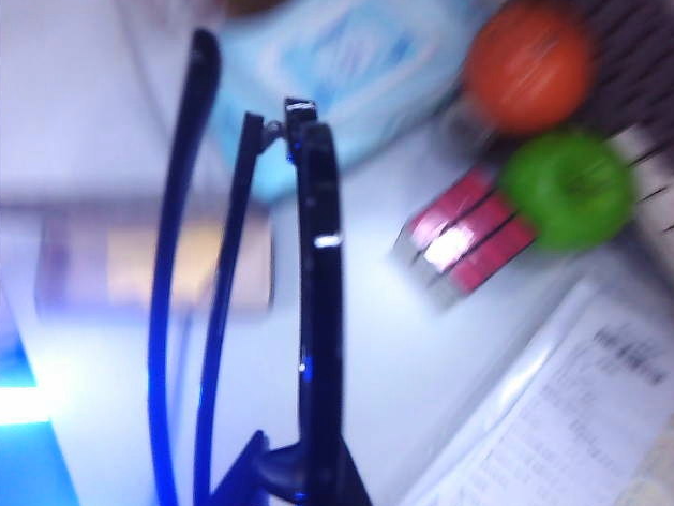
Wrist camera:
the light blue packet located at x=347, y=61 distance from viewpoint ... 13 inches
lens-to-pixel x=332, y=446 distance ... 3 inches
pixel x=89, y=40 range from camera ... 15 inches
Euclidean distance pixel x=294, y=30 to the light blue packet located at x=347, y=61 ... 2 inches
